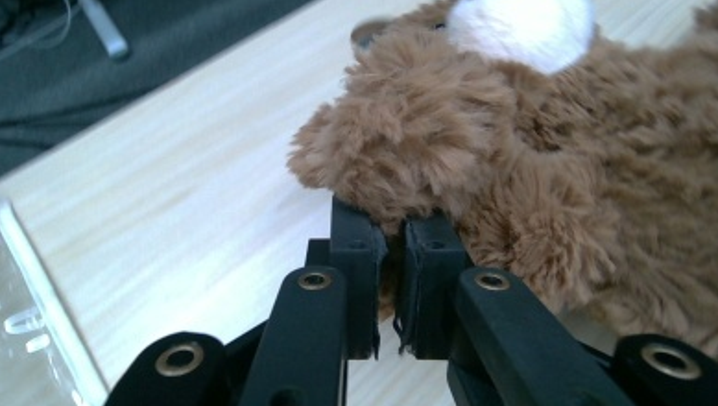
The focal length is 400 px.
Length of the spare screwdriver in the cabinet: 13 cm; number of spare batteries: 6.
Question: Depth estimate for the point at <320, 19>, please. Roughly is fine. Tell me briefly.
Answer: I'd say 373 mm.

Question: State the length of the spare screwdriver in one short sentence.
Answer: The spare screwdriver is 13 cm long.

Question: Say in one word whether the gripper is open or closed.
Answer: Closed

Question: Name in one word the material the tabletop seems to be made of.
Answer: Wood

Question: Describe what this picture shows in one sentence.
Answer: A black robotic gripper is at a fluffy brown plush toy lying on a pale wood-grain table, with part of a clear plastic container at the left edge.

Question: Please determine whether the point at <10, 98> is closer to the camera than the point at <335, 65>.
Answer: No

